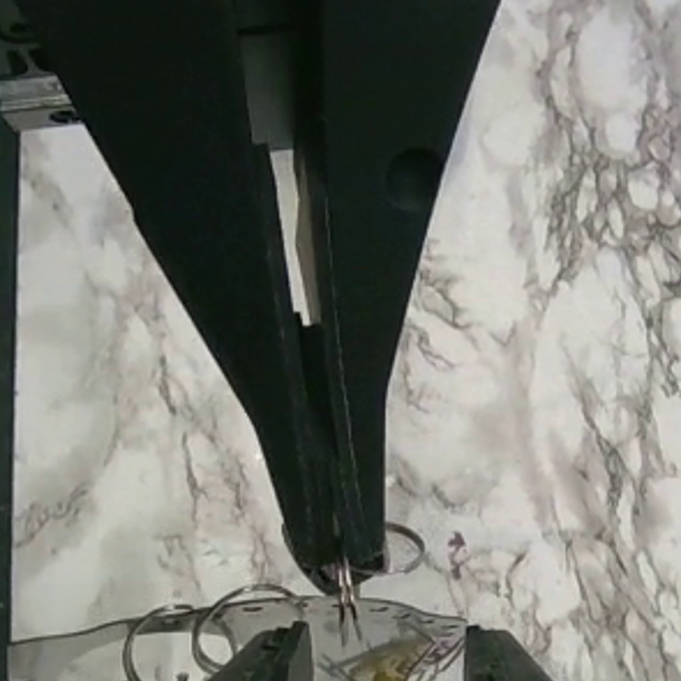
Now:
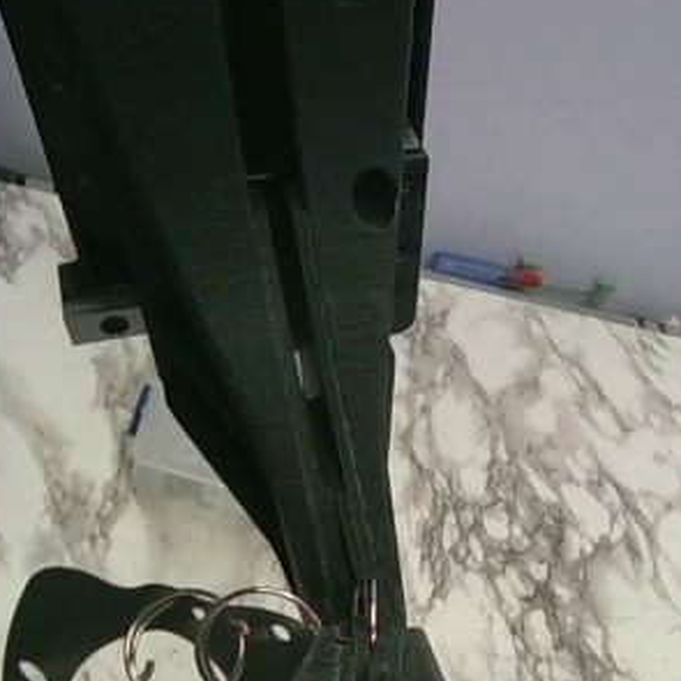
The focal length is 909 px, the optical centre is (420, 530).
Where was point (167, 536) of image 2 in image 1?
hidden
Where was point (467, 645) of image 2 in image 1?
[592, 338]
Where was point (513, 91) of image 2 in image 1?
out of view
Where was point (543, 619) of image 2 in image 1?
out of view
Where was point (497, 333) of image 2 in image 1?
out of view
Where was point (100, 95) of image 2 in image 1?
moved
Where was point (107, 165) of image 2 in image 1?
moved
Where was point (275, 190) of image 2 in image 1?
moved
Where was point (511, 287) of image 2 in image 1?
out of view
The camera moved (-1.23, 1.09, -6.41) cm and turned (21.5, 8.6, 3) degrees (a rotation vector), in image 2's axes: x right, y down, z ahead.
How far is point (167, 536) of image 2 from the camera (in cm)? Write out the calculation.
Match in image 1: hidden, so can't triangulate
Depth by eye ≈ 55.1 cm
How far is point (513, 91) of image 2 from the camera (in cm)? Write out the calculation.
Match in image 1: out of view, so can't triangulate
Depth by eye ≈ 78.1 cm
